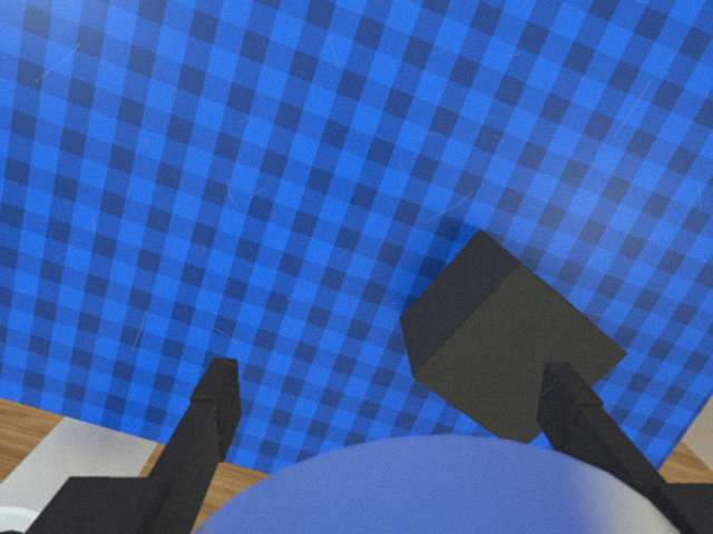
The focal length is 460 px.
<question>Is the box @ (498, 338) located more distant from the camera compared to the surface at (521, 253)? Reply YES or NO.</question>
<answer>NO</answer>
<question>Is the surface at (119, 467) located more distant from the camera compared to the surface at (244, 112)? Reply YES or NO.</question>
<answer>YES</answer>
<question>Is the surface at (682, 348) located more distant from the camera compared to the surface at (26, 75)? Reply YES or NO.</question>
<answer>YES</answer>
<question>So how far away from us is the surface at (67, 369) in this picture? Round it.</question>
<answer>31 cm</answer>
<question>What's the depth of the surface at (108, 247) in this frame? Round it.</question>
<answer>28 cm</answer>
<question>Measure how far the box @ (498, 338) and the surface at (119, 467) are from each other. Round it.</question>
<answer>36 cm</answer>
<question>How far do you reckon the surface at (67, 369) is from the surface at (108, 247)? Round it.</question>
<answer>10 cm</answer>
